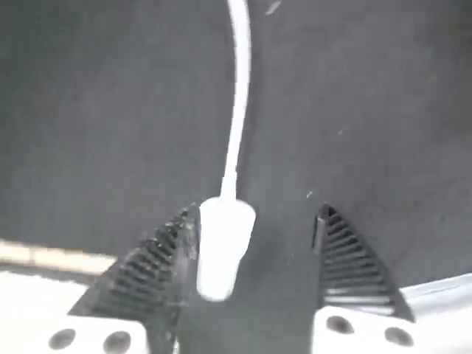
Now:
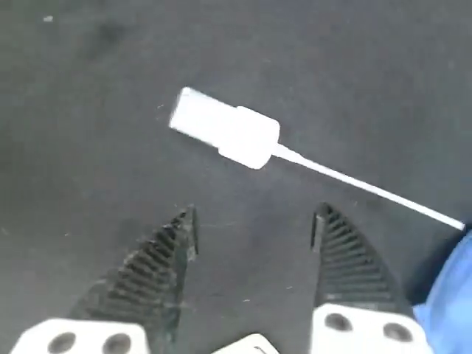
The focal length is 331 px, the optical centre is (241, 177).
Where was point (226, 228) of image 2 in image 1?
out of view
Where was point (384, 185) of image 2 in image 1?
out of view
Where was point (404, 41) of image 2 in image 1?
out of view
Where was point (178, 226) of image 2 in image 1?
on the gripper
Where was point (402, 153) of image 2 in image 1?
out of view
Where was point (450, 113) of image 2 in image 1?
out of view
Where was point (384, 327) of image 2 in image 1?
on the gripper
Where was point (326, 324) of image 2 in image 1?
on the gripper
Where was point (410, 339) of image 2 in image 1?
on the gripper
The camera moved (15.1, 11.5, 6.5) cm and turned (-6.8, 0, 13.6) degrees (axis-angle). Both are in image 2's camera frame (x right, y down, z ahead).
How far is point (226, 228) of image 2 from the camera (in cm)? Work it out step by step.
Match in image 1: out of view, so can't triangulate
Estimated depth ≈ 19.8 cm
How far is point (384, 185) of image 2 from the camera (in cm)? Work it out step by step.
Match in image 1: out of view, so can't triangulate
Estimated depth ≈ 20.1 cm
